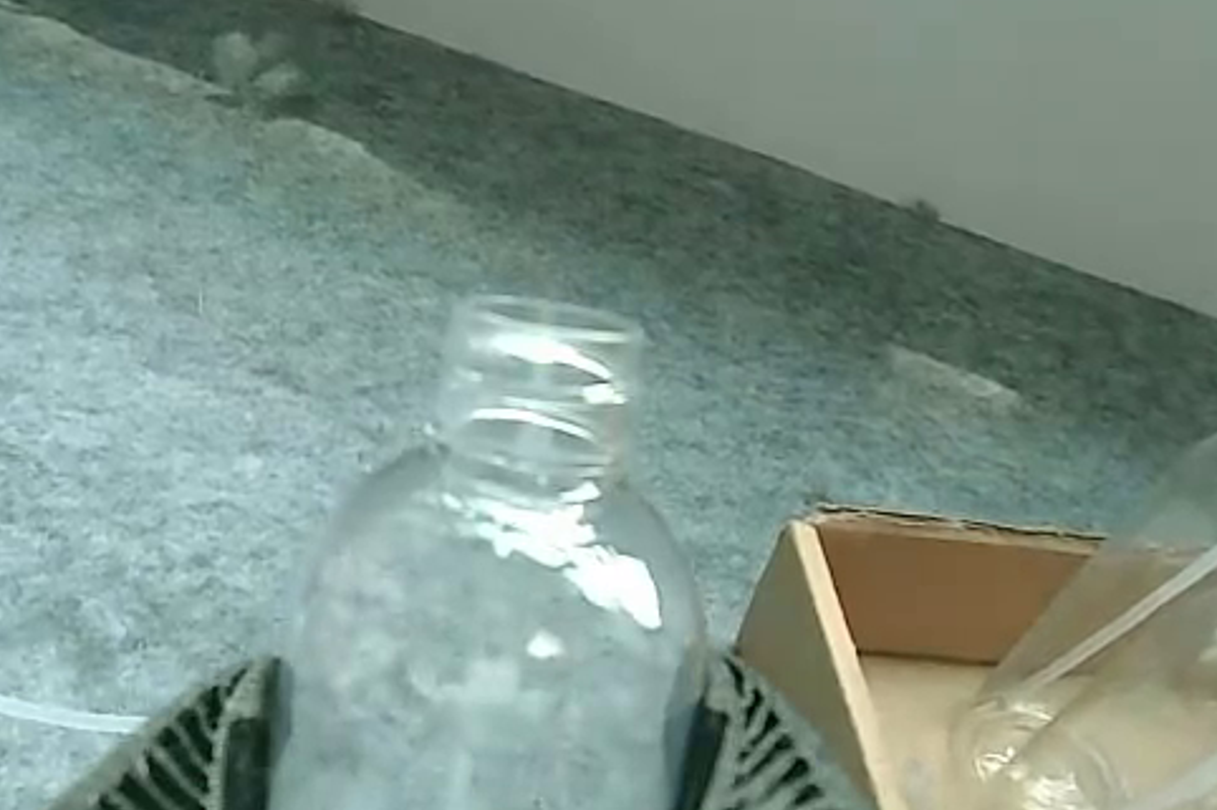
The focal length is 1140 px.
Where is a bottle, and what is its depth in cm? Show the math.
Pixel: (501, 642)
Edges: (291, 667), (682, 735)
Apparent span = √((682 - 291)² + (735 - 667)²) = 397 px
Physical span ≈ 4.2 cm
Distance = focal length × physical span / apparent span = 1140 × 4.2 / 397 = 12.1 cm
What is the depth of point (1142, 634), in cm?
24.3
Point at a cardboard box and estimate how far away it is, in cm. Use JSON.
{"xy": [882, 614], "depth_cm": 25.5}
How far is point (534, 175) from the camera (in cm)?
40.4
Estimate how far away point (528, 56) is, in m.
0.459
